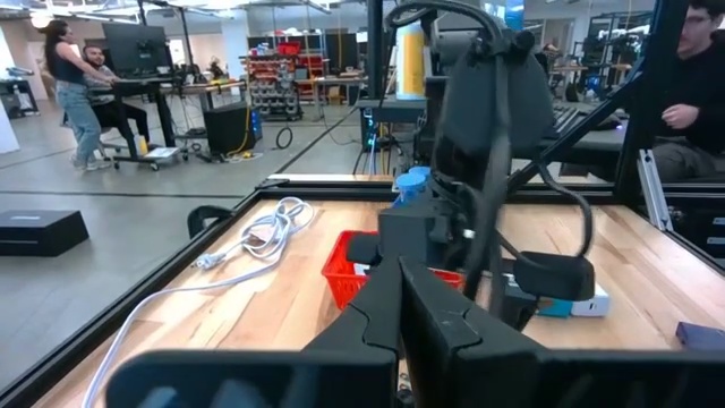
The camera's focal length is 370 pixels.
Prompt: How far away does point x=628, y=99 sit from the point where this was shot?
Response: about 0.609 m

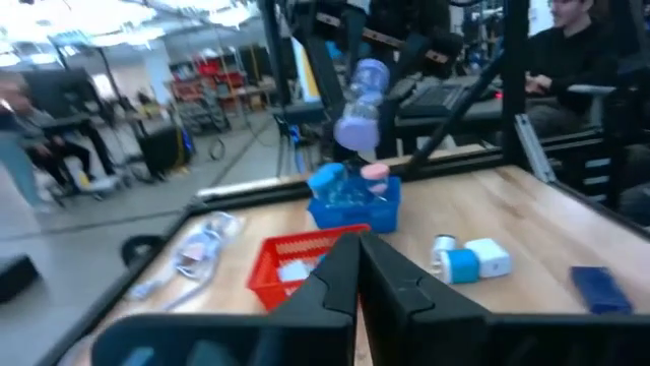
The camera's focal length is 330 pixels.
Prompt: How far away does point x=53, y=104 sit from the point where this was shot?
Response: about 3.205 m

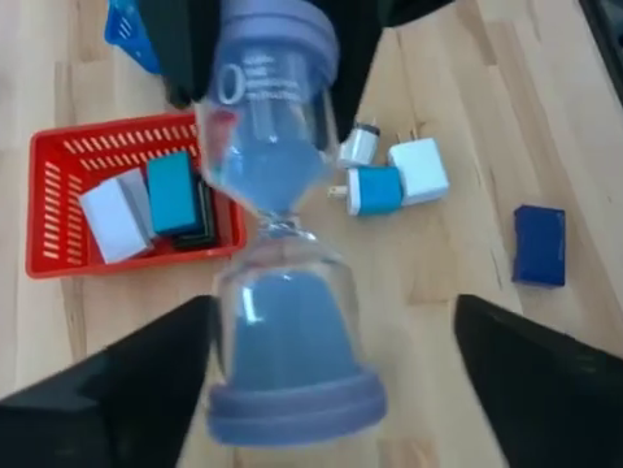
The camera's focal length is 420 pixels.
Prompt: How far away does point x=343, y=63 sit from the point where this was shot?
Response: about 0.115 m

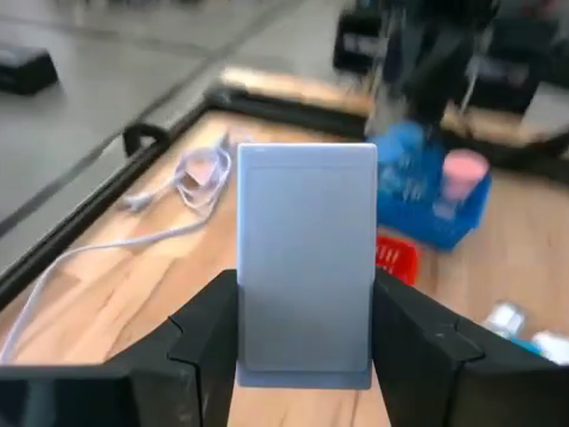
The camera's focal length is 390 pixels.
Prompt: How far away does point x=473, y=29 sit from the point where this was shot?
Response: about 0.338 m

